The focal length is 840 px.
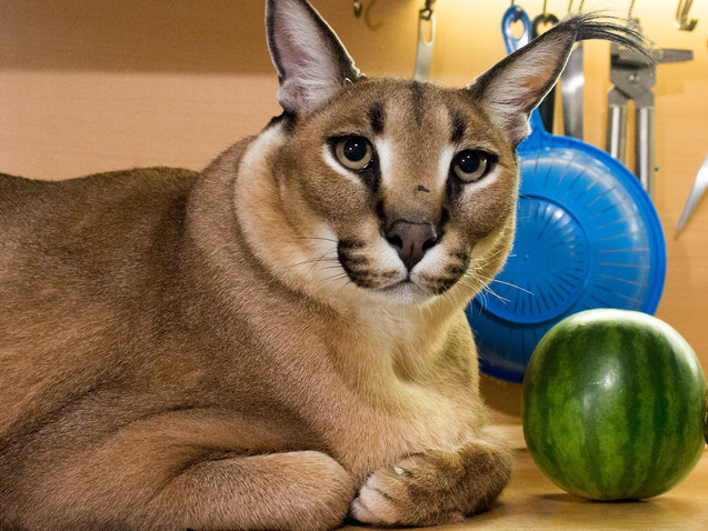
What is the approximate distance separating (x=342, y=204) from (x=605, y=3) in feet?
3.03

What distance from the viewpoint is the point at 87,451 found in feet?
4.16

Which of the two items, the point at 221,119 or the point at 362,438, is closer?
the point at 362,438

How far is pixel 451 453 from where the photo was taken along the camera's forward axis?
4.69 feet

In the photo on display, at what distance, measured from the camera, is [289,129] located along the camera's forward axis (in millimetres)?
1452

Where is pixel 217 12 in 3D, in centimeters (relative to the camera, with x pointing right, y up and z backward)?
(-37, 68, -223)

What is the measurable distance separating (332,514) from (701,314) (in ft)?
5.25

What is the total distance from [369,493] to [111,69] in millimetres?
1404

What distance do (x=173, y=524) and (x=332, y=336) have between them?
393 mm

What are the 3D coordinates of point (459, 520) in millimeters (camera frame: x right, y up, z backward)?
(172, -415, -1381)

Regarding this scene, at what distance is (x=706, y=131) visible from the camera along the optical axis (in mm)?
2468

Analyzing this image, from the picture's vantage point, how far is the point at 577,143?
6.76 ft

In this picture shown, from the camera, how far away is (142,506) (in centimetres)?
124

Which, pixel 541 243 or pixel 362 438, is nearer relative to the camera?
pixel 362 438

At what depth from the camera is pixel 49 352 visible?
140 centimetres

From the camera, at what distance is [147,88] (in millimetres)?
2207

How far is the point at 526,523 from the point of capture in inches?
54.3

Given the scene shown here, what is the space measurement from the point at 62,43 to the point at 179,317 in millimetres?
1110

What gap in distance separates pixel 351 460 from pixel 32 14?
150 centimetres

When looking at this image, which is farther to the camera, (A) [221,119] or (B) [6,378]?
(A) [221,119]

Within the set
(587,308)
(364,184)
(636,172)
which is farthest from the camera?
(636,172)

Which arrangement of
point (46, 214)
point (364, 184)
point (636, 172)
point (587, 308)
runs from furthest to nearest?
point (636, 172)
point (587, 308)
point (46, 214)
point (364, 184)

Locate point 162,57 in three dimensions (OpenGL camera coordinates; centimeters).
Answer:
(-51, 55, -221)
